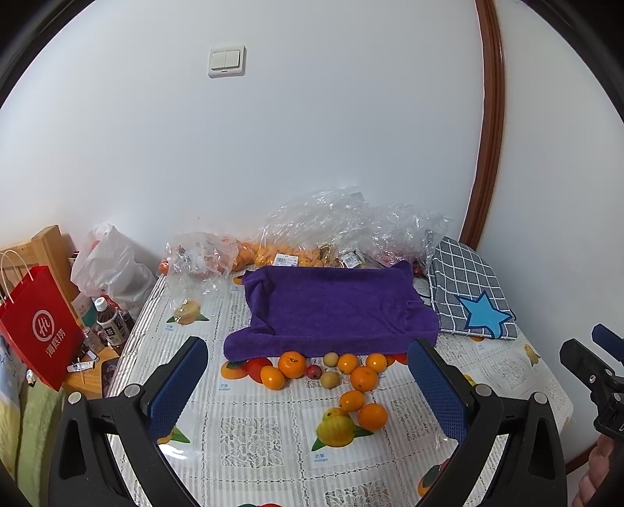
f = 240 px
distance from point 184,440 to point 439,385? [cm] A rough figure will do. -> 32 centimeters
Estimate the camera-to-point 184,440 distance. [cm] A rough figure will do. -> 23 centimeters
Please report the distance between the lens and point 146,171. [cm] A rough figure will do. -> 50 centimeters
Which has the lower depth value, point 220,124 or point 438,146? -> Point 220,124
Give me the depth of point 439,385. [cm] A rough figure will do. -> 8 centimeters
